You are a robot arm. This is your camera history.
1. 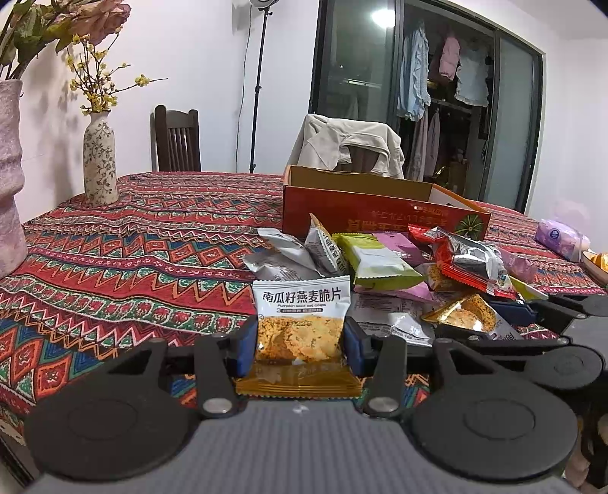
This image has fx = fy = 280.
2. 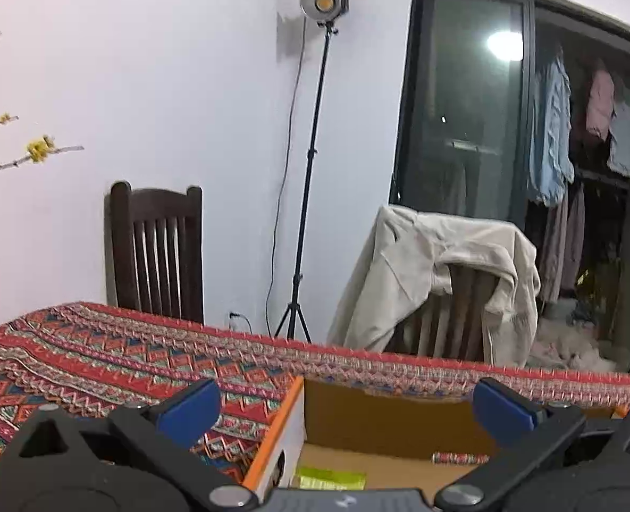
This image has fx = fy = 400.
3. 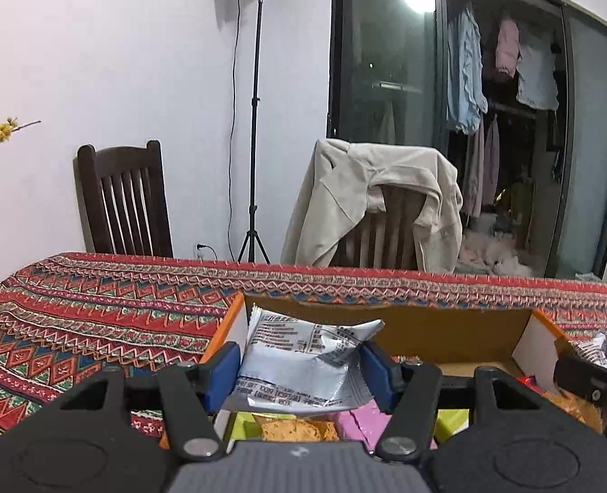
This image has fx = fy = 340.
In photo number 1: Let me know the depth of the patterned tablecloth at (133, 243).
31.9 centimetres

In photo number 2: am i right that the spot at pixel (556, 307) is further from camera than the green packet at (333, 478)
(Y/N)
Y

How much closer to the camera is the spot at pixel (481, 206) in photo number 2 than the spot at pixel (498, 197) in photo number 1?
36.4 centimetres

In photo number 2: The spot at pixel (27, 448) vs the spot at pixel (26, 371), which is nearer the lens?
the spot at pixel (27, 448)

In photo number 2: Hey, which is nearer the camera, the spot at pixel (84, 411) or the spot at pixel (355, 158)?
the spot at pixel (84, 411)

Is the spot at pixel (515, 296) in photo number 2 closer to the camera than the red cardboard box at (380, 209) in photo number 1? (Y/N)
N

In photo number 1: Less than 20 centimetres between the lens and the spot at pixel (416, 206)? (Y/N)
N

